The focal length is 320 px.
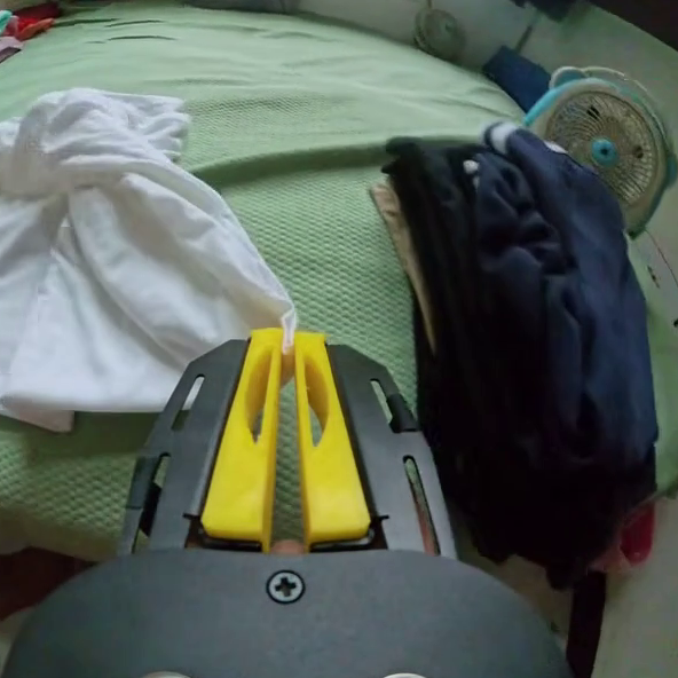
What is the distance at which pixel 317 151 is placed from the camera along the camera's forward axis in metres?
0.324

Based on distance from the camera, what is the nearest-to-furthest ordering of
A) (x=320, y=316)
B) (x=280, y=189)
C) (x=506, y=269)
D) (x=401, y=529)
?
1. (x=401, y=529)
2. (x=506, y=269)
3. (x=320, y=316)
4. (x=280, y=189)

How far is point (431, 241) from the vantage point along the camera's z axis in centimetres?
23.4

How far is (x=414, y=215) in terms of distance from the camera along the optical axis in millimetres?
269

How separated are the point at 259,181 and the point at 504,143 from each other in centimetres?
23.0

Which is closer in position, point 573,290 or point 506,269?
point 573,290

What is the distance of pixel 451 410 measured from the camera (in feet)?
0.715

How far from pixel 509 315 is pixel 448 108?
2.304ft

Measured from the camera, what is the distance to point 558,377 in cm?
13.8

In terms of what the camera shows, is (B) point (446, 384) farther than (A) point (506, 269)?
Yes

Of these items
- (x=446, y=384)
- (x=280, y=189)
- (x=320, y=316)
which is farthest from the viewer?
(x=280, y=189)

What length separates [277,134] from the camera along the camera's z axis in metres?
0.358

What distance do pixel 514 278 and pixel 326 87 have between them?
505mm

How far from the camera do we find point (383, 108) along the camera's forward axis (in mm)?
473

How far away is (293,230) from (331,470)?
251 mm

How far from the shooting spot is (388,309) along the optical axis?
0.916 ft

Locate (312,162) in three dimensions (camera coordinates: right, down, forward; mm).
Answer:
(-25, -195, 324)

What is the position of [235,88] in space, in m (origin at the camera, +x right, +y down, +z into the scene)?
(-0.142, -0.377, 0.380)

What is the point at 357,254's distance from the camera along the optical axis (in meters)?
0.291

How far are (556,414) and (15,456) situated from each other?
0.327 m

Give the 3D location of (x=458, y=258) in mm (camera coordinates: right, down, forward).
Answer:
(82, -54, 210)

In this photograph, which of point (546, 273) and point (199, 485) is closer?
point (199, 485)

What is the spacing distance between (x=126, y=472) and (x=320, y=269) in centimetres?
21.7
